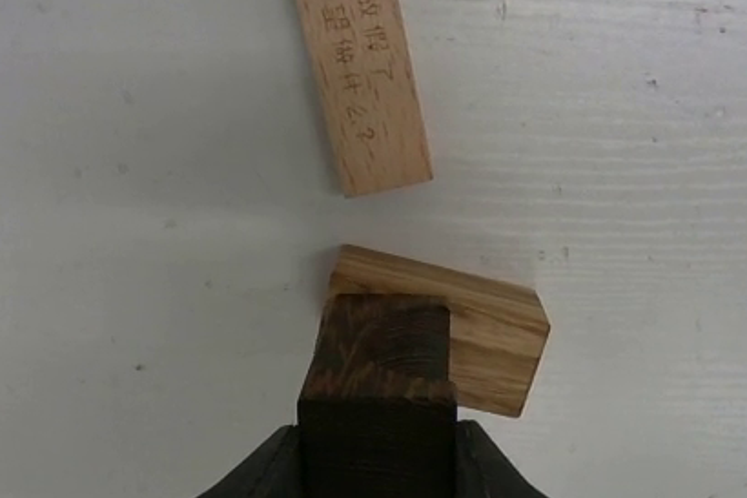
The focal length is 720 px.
Tell me, which is closer to the gripper's fingertips: the light-tan block at pixel (x=485, y=340) or the long flat tan block at pixel (x=350, y=39)? Format: JSON
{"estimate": "light-tan block"}
From the dark brown wooden block at pixel (x=378, y=422), is the light-tan block at pixel (x=485, y=340) down or up in the frame? Format: JSON
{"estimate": "up"}
